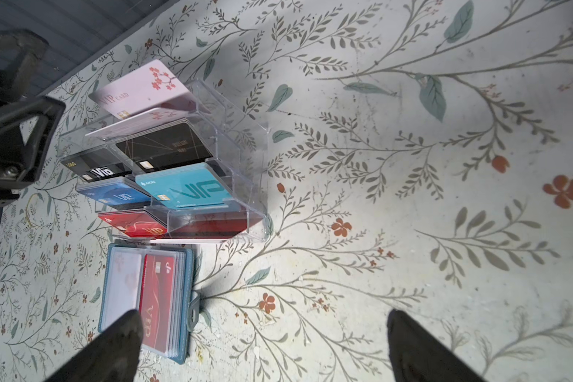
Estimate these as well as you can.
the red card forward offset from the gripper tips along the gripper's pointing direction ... 124 mm
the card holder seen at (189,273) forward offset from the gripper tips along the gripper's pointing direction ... 131 mm
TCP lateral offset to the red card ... left by 113 mm
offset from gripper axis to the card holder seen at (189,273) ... left by 78 mm; down by 108 mm
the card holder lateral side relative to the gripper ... left
